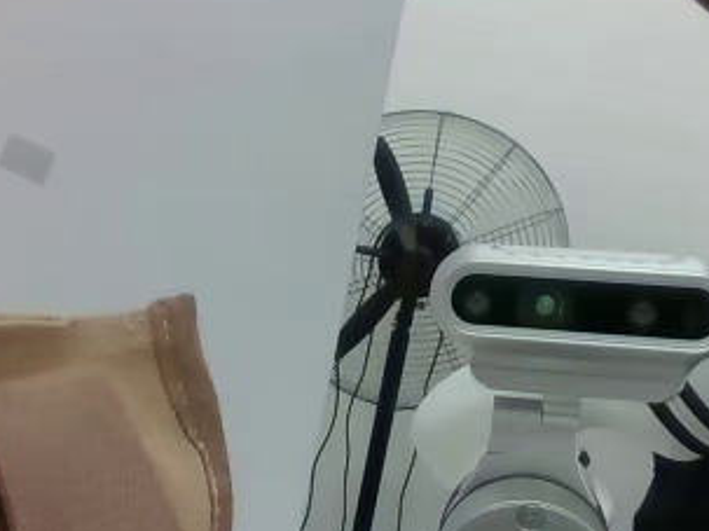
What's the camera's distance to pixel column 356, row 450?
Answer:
approx. 9.7 ft
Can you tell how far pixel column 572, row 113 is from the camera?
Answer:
approx. 9.2 ft
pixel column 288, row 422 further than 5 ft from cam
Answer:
no
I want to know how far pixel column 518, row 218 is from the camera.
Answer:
approx. 9.1 ft
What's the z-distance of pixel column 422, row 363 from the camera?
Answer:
approx. 9.6 ft
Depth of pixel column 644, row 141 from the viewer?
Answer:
approx. 9.2 ft
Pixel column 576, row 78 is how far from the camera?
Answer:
approx. 9.2 ft
